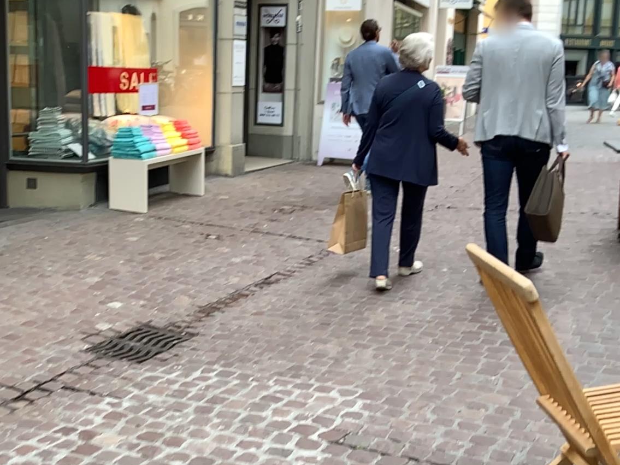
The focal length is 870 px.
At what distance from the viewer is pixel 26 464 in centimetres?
321

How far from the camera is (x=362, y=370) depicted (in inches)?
161

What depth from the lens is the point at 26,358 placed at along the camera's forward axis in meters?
4.27

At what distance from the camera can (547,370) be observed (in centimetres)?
248

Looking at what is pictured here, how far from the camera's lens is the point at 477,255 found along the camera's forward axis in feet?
7.97

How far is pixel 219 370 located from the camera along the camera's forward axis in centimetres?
413

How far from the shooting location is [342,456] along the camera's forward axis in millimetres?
3232

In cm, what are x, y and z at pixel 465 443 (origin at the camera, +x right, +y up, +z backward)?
(57, -78, -332)

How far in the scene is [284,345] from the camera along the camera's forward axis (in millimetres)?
4458

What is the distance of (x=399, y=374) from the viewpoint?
403 cm

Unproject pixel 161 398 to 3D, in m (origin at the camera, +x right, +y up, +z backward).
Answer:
(-0.65, -0.73, -3.80)
